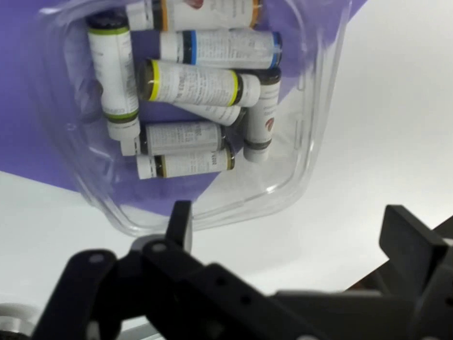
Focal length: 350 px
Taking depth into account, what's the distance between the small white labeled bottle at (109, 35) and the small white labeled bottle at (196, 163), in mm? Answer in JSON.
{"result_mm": 114}
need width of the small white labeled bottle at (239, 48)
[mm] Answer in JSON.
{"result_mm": 22}
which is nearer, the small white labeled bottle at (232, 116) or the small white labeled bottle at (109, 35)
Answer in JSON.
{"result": "small white labeled bottle at (109, 35)"}
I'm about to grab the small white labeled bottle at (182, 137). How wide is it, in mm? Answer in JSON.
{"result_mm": 23}
